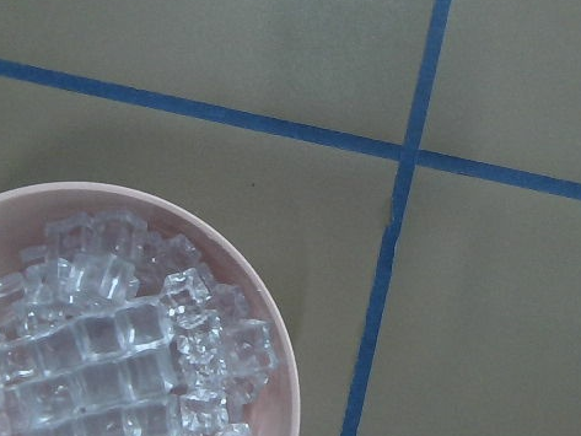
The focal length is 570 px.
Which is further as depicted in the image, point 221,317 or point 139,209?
point 221,317

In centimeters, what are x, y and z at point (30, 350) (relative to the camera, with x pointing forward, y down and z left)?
(28.9, 6.8, 13.3)

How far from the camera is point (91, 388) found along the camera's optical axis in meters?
0.285

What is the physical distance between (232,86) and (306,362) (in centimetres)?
17.6

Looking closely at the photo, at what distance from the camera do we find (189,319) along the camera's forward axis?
0.291 m

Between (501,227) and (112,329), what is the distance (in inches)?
9.26

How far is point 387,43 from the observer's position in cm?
35.3

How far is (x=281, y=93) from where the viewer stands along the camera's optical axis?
1.152 feet

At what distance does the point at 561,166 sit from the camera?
0.354 metres

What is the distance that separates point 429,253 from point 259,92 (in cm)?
14.4

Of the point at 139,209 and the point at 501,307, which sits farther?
the point at 501,307

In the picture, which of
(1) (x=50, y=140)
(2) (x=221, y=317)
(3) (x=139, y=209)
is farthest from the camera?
(1) (x=50, y=140)

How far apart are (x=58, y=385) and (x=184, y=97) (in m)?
0.179

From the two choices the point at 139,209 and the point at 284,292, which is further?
the point at 284,292

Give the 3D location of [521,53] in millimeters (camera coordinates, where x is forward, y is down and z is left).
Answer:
(355, -102, -143)

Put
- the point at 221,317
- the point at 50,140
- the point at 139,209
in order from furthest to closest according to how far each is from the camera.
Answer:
the point at 50,140
the point at 221,317
the point at 139,209

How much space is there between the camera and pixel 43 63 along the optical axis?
34.9 cm

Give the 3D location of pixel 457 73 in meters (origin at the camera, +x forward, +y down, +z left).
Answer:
(0.354, -0.090, -0.103)

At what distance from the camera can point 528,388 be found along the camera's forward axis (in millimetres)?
349

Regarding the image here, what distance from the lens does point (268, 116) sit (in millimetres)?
351

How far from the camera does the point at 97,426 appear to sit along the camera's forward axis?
0.935ft

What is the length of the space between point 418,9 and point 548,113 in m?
0.103

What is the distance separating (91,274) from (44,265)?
0.083ft
